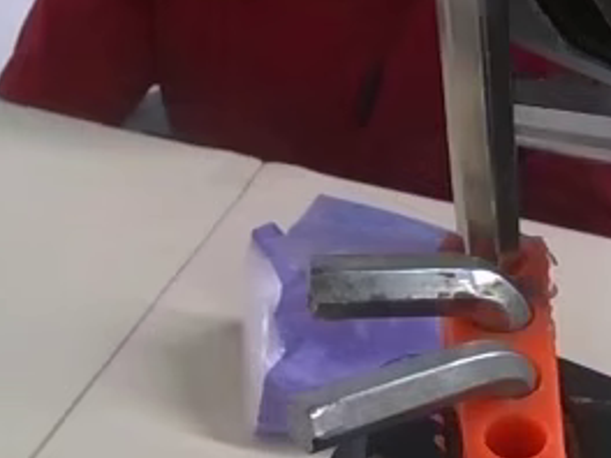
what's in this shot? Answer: Metal hex keys in an orange holder sit in the foreground, with a crumpled purple-and-white item on a pale tabletop and something dark red behind it.
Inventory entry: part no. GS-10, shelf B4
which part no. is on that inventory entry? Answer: GS-10
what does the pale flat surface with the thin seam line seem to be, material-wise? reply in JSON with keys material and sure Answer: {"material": "unclear, possibly laminate", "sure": false}
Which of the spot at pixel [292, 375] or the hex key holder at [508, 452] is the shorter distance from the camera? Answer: the hex key holder at [508, 452]
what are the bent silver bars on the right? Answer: They look like L-shaped hex keys.
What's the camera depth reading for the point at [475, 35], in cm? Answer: 6.9cm
